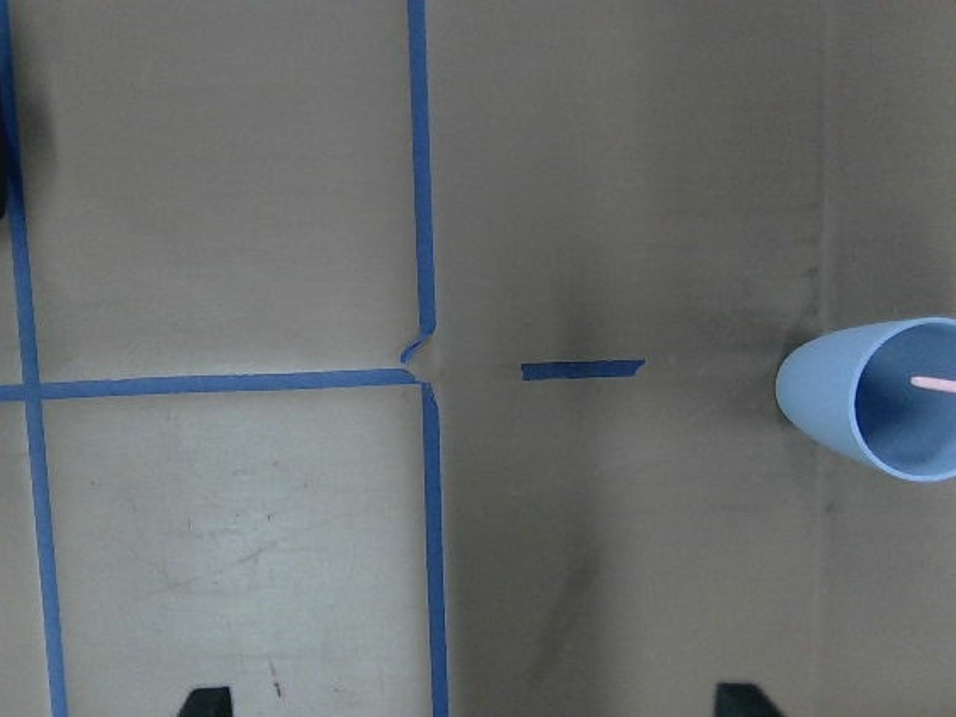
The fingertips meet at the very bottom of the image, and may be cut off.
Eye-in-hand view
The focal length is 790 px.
Question: Tell me the along-axis distance from the gripper's tips to the cup near <844, 389>.
Answer: approximately 8.9 inches

Question: the 3d offset from hand to the pale-pink chopstick near <931, 383> in hand frame
Answer: right 10.4 inches, up 1.8 inches and forward 10.4 inches

Question: Is the cup near <844, 389> leftwards compared to the claw? True or false?
Answer: false

